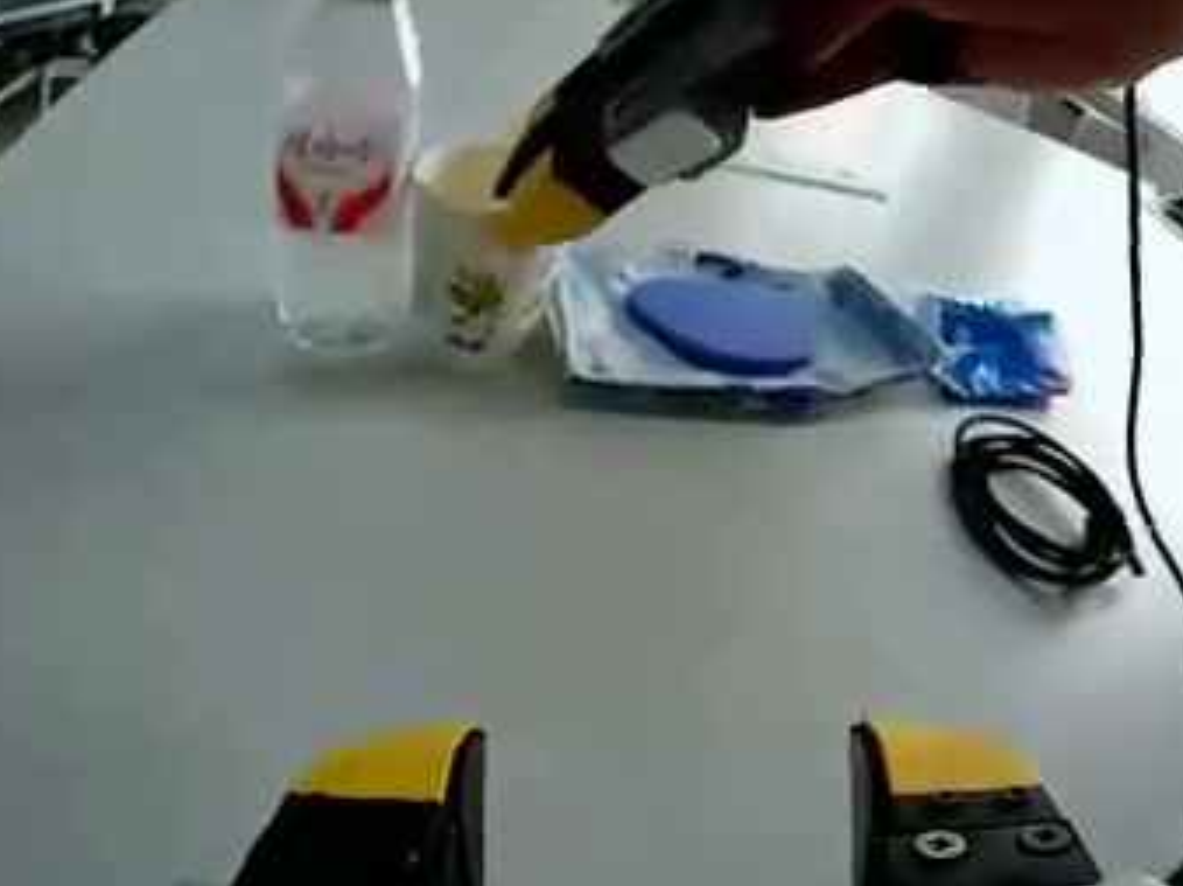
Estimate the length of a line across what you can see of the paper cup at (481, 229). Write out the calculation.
True size ~ 9.1 cm
Endpoints: (481, 148), (481, 365)
Size in pixels = 365 - 148 = 217 px
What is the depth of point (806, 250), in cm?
50.0
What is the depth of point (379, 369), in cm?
29.0
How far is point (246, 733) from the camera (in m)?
0.167
